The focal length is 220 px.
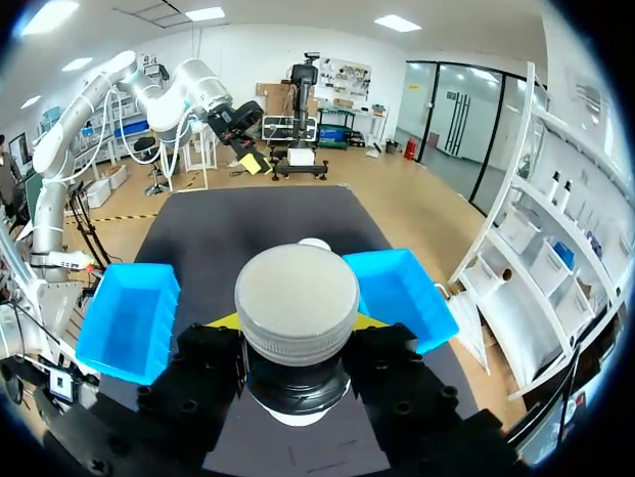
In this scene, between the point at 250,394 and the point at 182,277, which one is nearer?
the point at 250,394

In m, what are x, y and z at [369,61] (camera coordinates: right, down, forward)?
(1.137, -3.623, 3.267)

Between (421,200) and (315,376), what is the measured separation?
292.5 cm

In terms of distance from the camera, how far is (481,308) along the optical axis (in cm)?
113.6

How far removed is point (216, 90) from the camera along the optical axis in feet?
1.189

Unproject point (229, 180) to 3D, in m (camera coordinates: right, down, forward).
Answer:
(-1.042, -0.687, 2.363)

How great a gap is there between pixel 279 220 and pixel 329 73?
13.805ft

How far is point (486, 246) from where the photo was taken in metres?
1.242

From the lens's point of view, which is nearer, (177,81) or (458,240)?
(177,81)

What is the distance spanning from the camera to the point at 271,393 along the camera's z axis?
0.092 metres

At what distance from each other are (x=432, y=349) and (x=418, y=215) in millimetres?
2216

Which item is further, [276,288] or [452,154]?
[452,154]

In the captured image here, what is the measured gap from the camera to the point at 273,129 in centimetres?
319.0

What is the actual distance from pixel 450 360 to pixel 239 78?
4.491m

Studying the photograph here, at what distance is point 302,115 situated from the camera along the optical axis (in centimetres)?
220.3

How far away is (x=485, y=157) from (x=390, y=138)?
8.436ft

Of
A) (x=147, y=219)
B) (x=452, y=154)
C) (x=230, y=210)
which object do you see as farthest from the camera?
(x=452, y=154)

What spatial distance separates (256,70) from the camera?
2.977 metres

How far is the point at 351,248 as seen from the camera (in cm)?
55.2

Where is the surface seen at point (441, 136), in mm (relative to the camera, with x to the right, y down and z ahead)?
(2293, -1834, 3174)

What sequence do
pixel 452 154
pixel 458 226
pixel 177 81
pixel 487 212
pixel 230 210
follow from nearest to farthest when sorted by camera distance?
pixel 177 81
pixel 230 210
pixel 458 226
pixel 487 212
pixel 452 154

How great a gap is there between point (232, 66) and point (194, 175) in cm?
237.6

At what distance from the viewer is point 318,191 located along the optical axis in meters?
0.765
